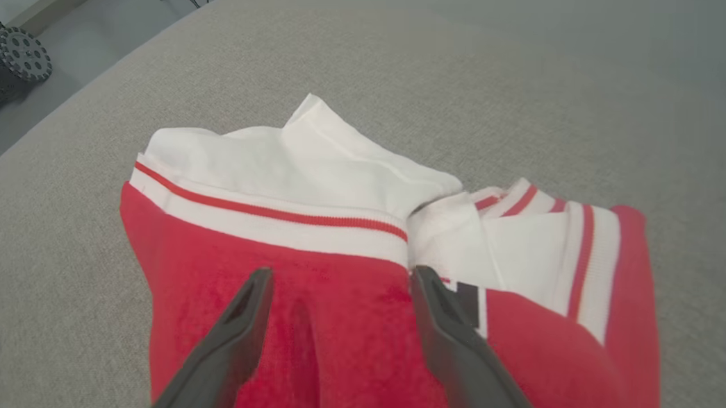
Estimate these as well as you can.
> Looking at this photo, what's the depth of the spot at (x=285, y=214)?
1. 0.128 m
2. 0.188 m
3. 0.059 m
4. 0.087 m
1
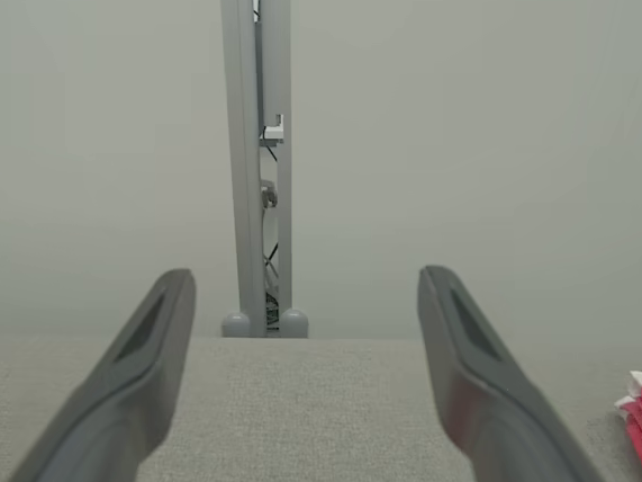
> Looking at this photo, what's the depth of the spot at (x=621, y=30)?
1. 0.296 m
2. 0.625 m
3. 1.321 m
2
